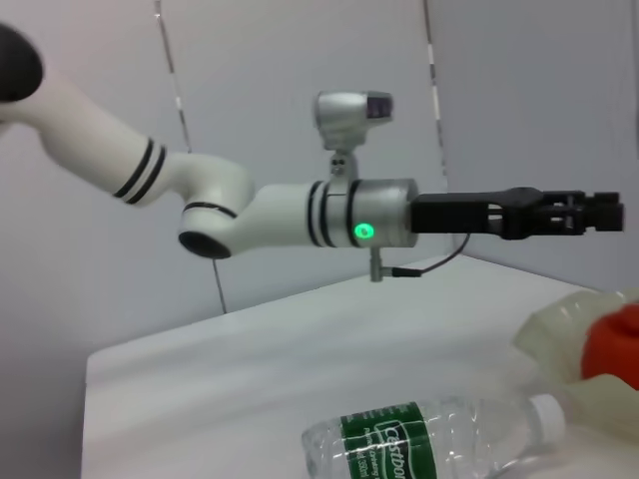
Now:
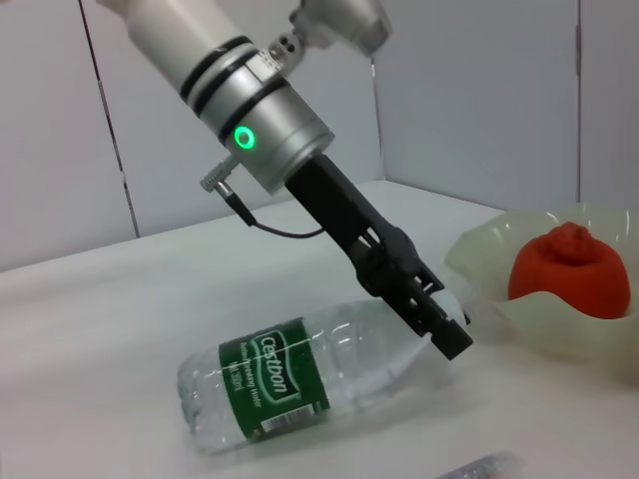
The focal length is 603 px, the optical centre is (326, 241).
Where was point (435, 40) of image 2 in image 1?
[499, 125]
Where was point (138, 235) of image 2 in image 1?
[225, 310]
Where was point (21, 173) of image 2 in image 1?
[126, 257]
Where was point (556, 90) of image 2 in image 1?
[619, 172]
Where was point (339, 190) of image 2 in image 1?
moved
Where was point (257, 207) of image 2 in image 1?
[333, 282]
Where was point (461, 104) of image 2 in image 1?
[527, 184]
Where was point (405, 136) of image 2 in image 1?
hidden
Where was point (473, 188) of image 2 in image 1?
[544, 263]
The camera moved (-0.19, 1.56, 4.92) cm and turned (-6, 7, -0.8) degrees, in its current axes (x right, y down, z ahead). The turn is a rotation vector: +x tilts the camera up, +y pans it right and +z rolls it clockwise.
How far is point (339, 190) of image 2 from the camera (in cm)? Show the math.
Same point in image 1: it moved, so can't triangulate
Depth by eye ≈ 34.8 cm
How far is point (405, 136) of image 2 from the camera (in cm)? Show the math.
Same point in image 1: hidden, so can't triangulate
Depth by eye ≈ 90.1 cm
